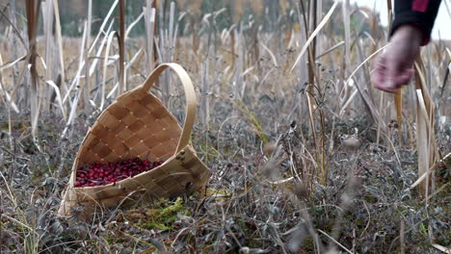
Question: Which one is more in the foreground, the basket handle or the wicker basket?
Answer: The basket handle.

Question: Which one is more in the foreground, the point at (100, 159) or the point at (164, 56)?
Answer: The point at (100, 159).

Question: Could you check if the point at (91, 215) is closer to the camera than 70 centimetres? Yes or no?
Answer: No.

Question: Camera-to-point at (107, 175) range (cm)? Roughly is fine. Say it as you would aloud.
Answer: One hundred seventy-six centimetres.

Question: What is the direct line distance between the wicker basket located at (144, 142) and the basket handle located at (188, 98) (cm)? Roughly is fine. Say it as you would aloud.
Answer: Thirty-six centimetres.

